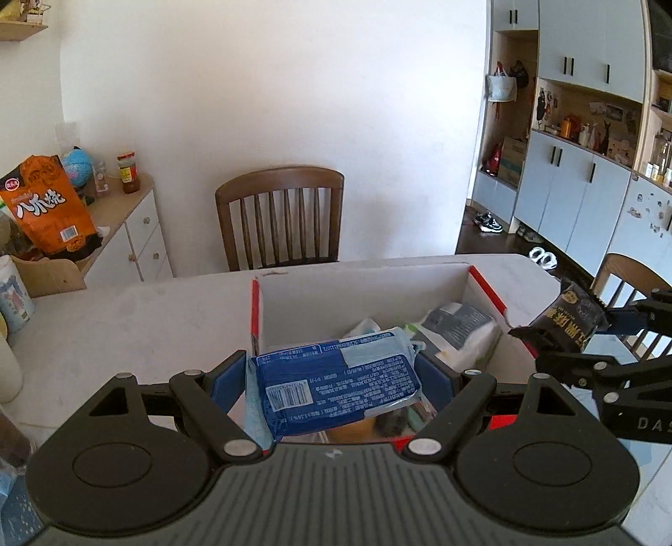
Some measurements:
depth reading for the blue flat packet at (336, 388) (m) = 0.132
the wooden chair at (280, 182) z-depth (m) = 1.021
lens-to-point at (502, 181) distance (m) = 2.421
which nearer the red cardboard box at (370, 294) vs the point at (416, 393) = point at (416, 393)
the point at (345, 150) z-depth (m) = 1.073
d(the wooden chair at (280, 182), the white table at (105, 336)) (m) = 0.775
depth reading for the white table at (105, 336) (m) = 0.393
